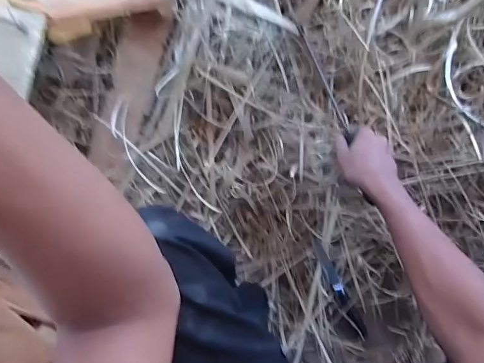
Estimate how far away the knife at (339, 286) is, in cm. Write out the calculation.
Edge pixels: (314, 240), (365, 339)
Physical size across the line of sight ≈ 20.4 cm
Size in pixels = √((365 - 314)² + (339 - 240)²) = 111 px
Focal length ≈ 360 px
Distance = focal length · physical size / size in pixels = 360 · 20.4 / 111 = 66.2 cm
